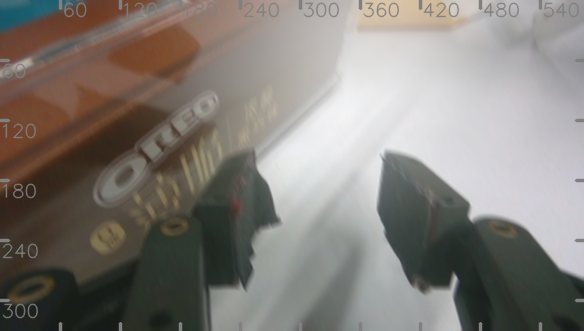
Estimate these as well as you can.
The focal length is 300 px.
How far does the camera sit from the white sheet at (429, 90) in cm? 17.7 cm
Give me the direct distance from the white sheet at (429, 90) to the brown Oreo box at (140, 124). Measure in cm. 16.2 cm
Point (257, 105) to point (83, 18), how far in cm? 5.7 cm
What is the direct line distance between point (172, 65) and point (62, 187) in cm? 3.6 cm
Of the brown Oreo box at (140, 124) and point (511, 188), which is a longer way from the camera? point (511, 188)
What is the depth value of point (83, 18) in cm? 8.4 cm
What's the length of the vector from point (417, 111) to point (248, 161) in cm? 11.7 cm
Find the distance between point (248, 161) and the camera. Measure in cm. 8.9 cm
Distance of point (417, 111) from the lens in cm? 16.5 cm
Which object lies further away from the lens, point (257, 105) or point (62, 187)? point (257, 105)
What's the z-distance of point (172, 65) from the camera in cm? 7.2 cm
